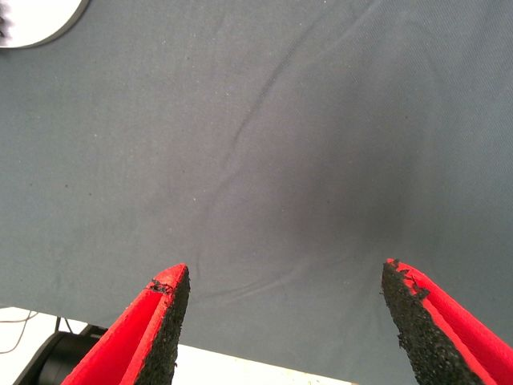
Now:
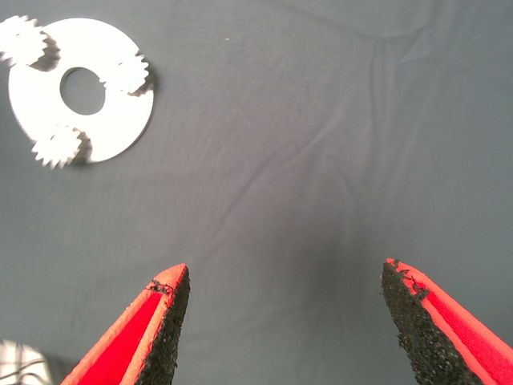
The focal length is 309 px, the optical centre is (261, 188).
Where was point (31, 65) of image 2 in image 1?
out of view
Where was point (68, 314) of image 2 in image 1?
[50, 271]
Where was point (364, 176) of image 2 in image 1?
[467, 55]
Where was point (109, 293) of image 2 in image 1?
[93, 246]
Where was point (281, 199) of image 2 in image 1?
[325, 103]
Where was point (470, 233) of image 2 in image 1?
out of view
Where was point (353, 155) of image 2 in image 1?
[452, 17]
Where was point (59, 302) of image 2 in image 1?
[35, 258]
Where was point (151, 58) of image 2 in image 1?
out of view
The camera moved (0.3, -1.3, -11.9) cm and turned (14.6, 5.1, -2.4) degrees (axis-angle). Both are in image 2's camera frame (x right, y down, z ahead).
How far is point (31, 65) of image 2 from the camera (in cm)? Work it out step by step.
Match in image 1: out of view, so can't triangulate
Estimated depth ≈ 29.4 cm
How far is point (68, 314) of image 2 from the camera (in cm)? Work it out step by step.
Match in image 1: (50, 271)
Lens distortion: small
With the camera's turn undone = (50, 271) rotated by (-14.6, -5.1, 2.4) degrees = (-26, 362)
Disparity in x = -26 - 68 = -94 px
Pixels from centre = -26 - 261 = -287 px
Depth = (focal length · move right - pixels from centre · move ahead) / disparity = (309 · 0.3 - (-287) · (-11.9)) / (-94) = (92.7 - 3415.3) / (-94) = -3322.6 / (-94) = 35.3 cm
